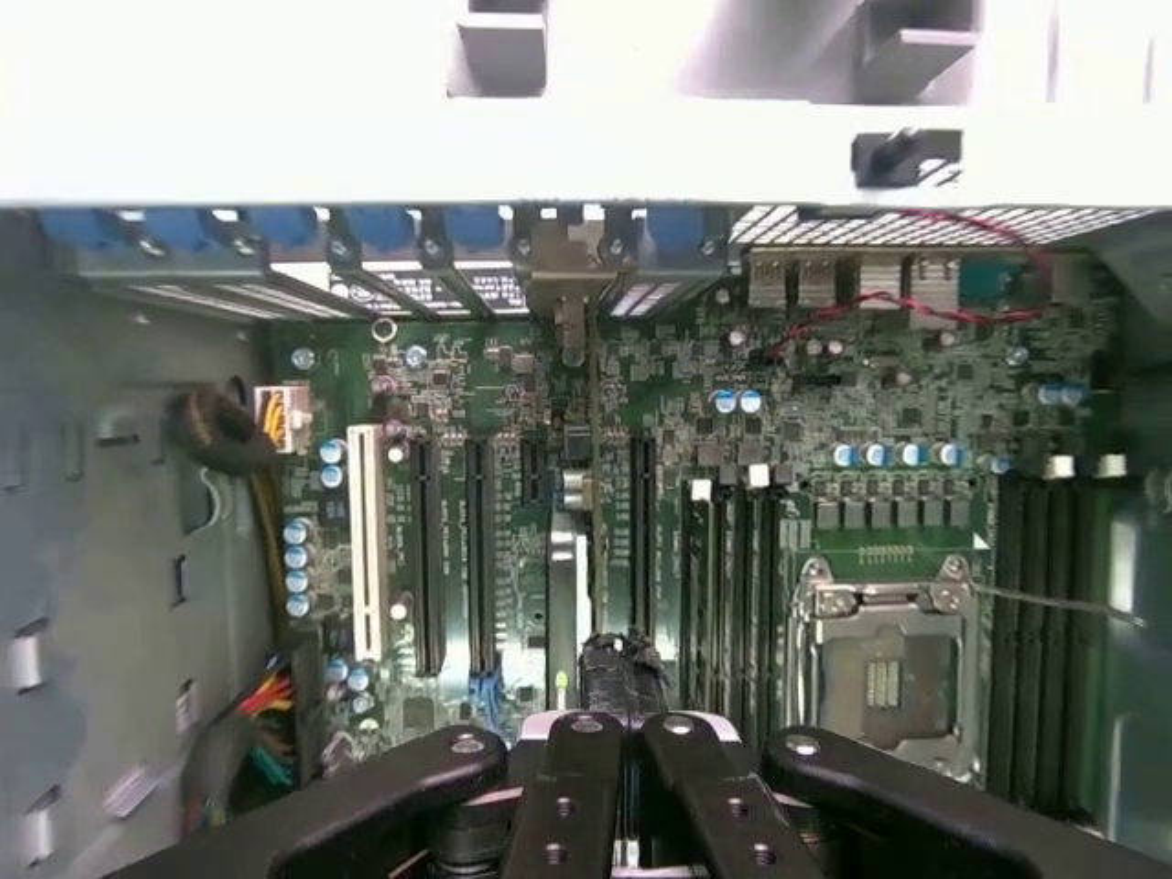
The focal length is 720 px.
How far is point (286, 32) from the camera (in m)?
0.272
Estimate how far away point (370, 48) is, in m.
0.273
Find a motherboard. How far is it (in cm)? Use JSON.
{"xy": [755, 477], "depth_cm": 25.7}
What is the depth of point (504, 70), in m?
0.266
